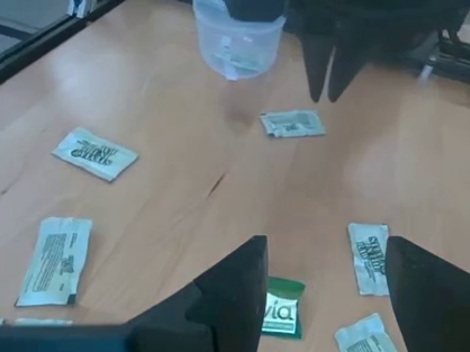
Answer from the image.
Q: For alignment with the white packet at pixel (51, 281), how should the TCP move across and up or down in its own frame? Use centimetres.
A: 16.1 cm to the left; 7.2 cm down.
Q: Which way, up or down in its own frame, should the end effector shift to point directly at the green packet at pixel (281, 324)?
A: Down.
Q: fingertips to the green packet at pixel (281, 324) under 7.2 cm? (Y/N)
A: N.
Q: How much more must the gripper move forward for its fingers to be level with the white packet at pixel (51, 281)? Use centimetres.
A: 9.9 cm.
